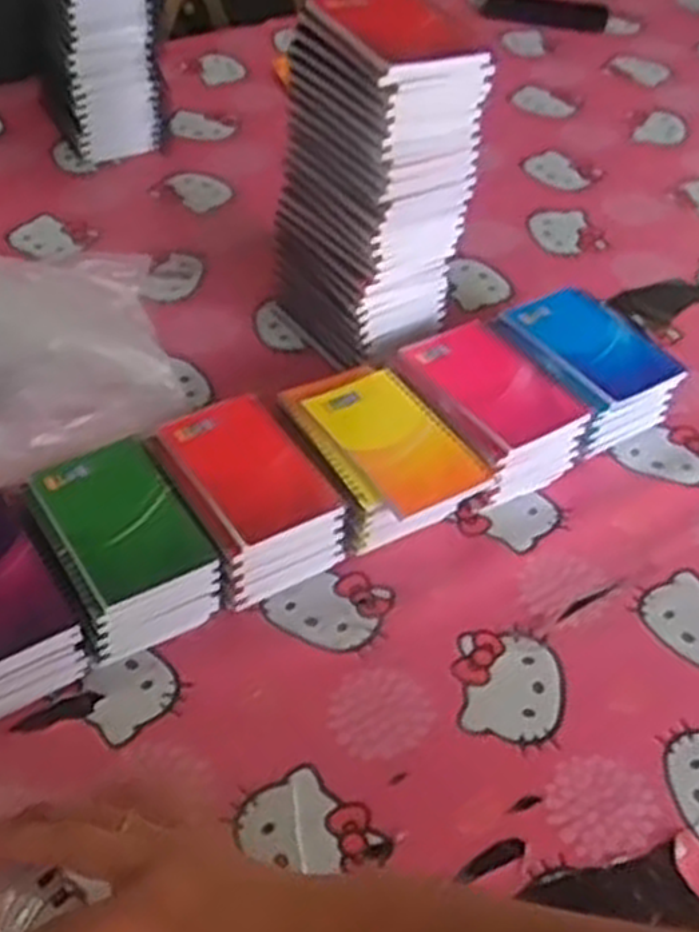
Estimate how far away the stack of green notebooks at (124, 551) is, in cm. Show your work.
Opposite edges: (93, 451), (176, 638)
Actual span: about 13.8 cm
Span in pixels = sqrt((176 - 93)^2 + (638 - 451)^2) = 205 px
Focal length: about 1070 px
Distance = focal length * actual span / span in pixels = 1070 * 13.8 / 205 = 72.0 cm
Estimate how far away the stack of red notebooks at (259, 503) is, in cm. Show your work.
Opposite edges: (214, 403), (300, 583)
Actual span: about 14.2 cm
Span in pixels = sqrt((300 - 214)^2 + (583 - 403)^2) = 199 px
Distance = focal length * actual span / span in pixels = 1070 * 14.2 / 199 = 76.4 cm
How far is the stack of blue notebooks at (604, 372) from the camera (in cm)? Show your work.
Opposite edges: (554, 292), (644, 432)
Actual span: about 13.5 cm
Span in pixels = sqrt((644 - 554)^2 + (432 - 292)^2) = 166 px
Distance = focal length * actual span / span in pixels = 1070 * 13.5 / 166 = 87.0 cm
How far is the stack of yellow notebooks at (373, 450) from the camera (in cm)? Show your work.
Opposite edges: (352, 369), (431, 526)
Actual span: about 13.0 cm
Span in pixels = sqrt((431 - 352)^2 + (526 - 369)^2) = 176 px
Distance = focal length * actual span / span in pixels = 1070 * 13.0 / 176 = 79.0 cm
